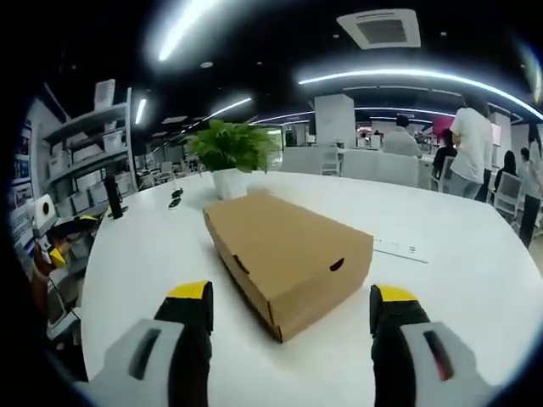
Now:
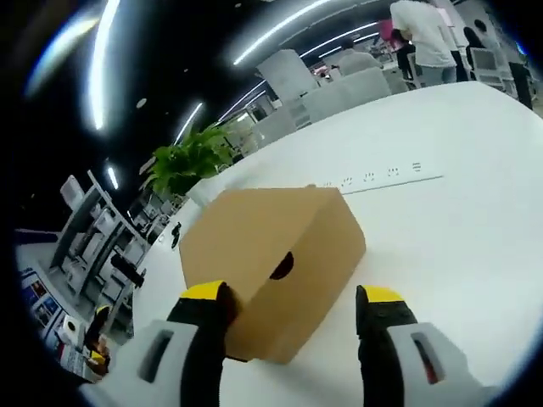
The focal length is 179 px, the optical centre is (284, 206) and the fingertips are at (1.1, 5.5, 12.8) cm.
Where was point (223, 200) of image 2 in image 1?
[261, 199]
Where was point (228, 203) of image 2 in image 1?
[267, 203]
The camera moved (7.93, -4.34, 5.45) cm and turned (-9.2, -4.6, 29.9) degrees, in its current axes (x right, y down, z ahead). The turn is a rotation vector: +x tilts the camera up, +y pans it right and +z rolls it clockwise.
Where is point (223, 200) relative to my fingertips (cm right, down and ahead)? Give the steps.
Match in image 1: (261, 199)
Lens distortion: small
With the camera's turn undone = (261, 199) rotated by (9.2, 4.6, -29.9) degrees = (267, 180)
Disparity in x = 267 - 223 = 44 px
Pixels from centre = 267 - 284 = -17 px
Depth = (focal length × move right - pixels from centre × move ahead) / disparity = (179 × 7.93 - (-17) × 5.45) / 44 = (1419.47 - (-92.65)) / 44 = 1512.12 / 44 = 34.4 cm
Right of the camera ≈ -12.3 cm
Down from the camera ≈ -1.3 cm
Offset = (right, down, depth) - fingertips = (-12.3, -1.3, 34.4) - (1.1, 5.5, 12.8) = (-13.4, -6.8, 21.6) cm
Between the fingers? no
